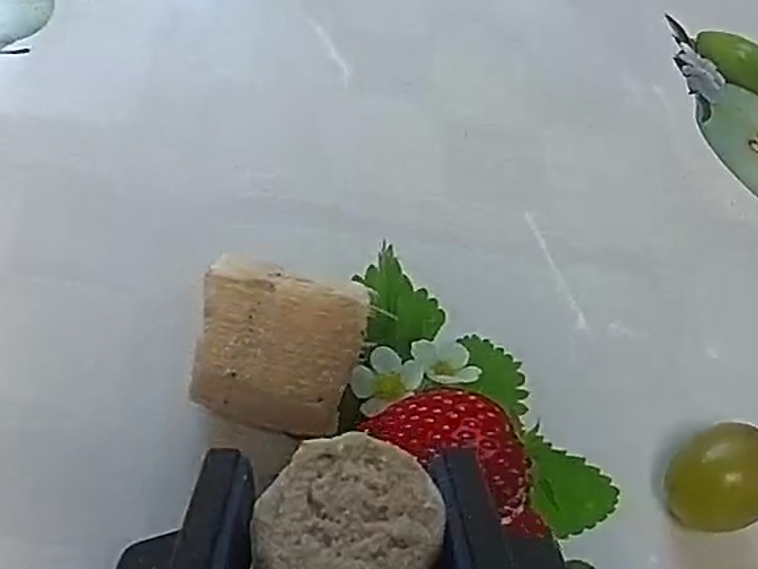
In top-left-origin pixel coordinates, is the y of the tan chunk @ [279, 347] minus the y of the green grape @ [724, 478] negative or positive? -> Negative.
If a level laser beam moves downward across the image from its top, which of the tan chunk or the green grape @ [724, 478] does it cross first? -> The tan chunk.
Does nudging the tan chunk toward the left edge of the picture mean closing in on the green grape @ [724, 478] sideways? -> No.
Suppose the picture is mirrored top-to-bottom. Is the green grape @ [724, 478] then to the left or right of the tan chunk? -> Right.
